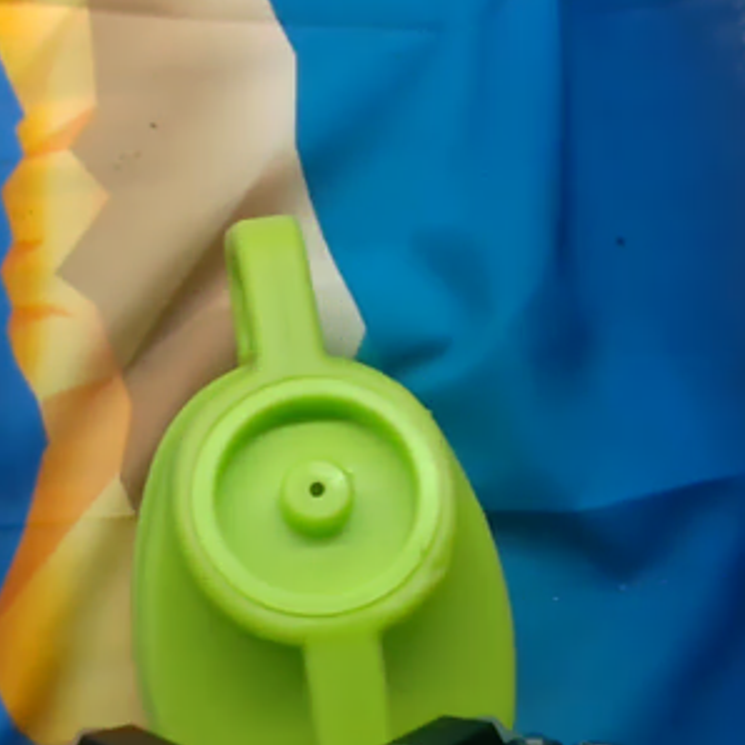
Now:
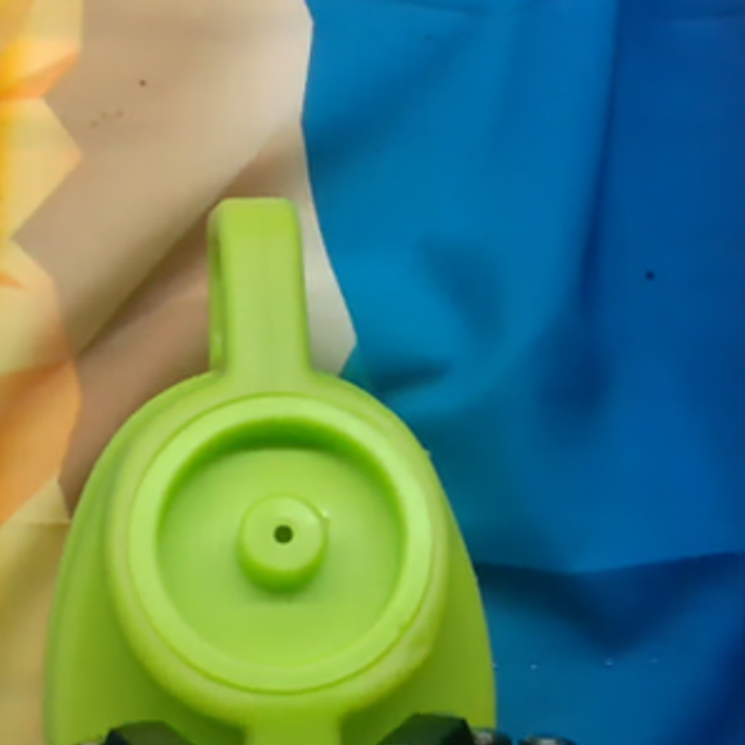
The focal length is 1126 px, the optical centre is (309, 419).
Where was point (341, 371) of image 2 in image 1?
[354, 355]
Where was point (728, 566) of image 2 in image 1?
[720, 491]
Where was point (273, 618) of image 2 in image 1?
[316, 558]
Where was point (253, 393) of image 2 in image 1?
[280, 379]
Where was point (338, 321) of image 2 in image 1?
[347, 313]
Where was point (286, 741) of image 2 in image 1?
[337, 653]
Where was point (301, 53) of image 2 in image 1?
[288, 83]
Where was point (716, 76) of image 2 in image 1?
[661, 57]
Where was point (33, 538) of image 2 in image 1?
[105, 530]
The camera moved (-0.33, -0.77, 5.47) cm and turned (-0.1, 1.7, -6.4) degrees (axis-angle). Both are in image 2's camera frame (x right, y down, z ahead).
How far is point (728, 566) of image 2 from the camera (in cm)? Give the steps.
In image 1: (720, 491)
Lens distortion: small
With the camera's turn undone = (720, 491) rotated by (0.1, -1.7, 6.4) degrees = (672, 531)
Shift in x = 672 - 728 = -56 px
Pixels from centre = 672 - 309 = 363 px
Depth = (focal length × move right - pixels from centre × move ahead) / shift = (1126 × (-0.33) - 363 × 5.47) / (-56) = (-371.58 - 1985.61) / (-56) = -2357.19 / (-56) = 42.1 cm
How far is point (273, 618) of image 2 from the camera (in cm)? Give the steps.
In image 1: (316, 558)
Lens distortion: small
With the camera's turn undone = (316, 558) rotated by (0.1, -1.7, 6.4) degrees = (267, 554)
Shift in y = 554 - 618 = -64 px
Pixels from centre = 554 - 419 = 135 px
Depth = (focal length × move down - pixels from centre × move ahead) / shift = (1126 × (-0.77) - 135 × 5.47) / (-64) = (-867.02 - 738.45) / (-64) = -1605.47 / (-64) = 25.1 cm
